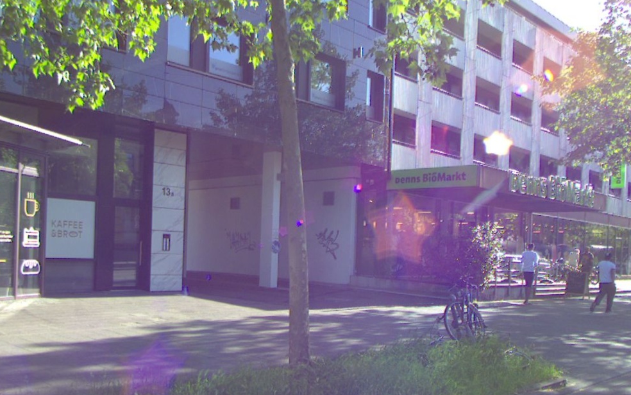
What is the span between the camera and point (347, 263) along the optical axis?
2325 centimetres

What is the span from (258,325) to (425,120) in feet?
65.3

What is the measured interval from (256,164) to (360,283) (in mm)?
7073

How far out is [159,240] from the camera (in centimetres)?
1651

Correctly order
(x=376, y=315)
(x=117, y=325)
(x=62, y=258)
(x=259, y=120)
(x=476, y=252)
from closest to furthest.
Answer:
(x=117, y=325)
(x=376, y=315)
(x=62, y=258)
(x=259, y=120)
(x=476, y=252)

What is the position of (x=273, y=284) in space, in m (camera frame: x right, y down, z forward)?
(-1.33, 2.64, 19.88)

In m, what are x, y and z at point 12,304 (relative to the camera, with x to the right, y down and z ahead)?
(-5.87, 1.97, 11.62)

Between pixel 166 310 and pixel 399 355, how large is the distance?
6196mm

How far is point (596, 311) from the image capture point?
17868 millimetres

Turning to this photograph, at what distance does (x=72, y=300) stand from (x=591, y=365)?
962cm

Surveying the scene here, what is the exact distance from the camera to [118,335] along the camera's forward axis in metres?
9.14

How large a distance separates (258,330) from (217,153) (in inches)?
735

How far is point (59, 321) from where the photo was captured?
10069 millimetres

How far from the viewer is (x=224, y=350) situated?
8.49m

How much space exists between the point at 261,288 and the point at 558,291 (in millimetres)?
11612

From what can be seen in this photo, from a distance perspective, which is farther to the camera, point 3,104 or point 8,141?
point 3,104

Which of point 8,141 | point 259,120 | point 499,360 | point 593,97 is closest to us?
point 499,360

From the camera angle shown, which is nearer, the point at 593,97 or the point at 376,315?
the point at 376,315

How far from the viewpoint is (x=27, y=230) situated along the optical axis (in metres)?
13.7

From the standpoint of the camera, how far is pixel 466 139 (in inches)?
1264

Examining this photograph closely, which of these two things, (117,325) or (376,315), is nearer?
(117,325)

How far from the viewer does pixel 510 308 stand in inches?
675

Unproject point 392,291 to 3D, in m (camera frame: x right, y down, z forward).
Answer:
(2.45, 2.96, 20.92)
